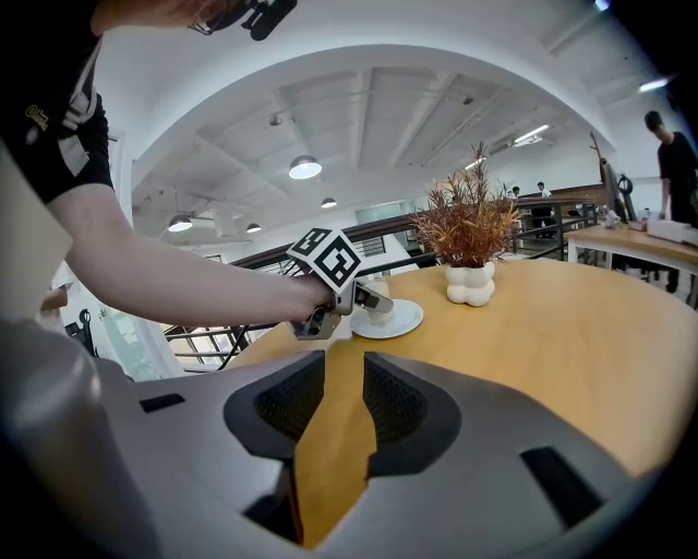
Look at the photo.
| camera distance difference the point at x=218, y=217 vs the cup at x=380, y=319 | 3.16 m. |
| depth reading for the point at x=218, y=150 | 2.30 m. |
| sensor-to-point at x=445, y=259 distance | 0.31 m. |
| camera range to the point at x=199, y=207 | 3.51 m. |
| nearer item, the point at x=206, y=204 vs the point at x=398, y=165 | The point at x=206, y=204. |
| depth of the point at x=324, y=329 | 0.24 m. |
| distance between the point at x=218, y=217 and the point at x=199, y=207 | 0.96 m. |
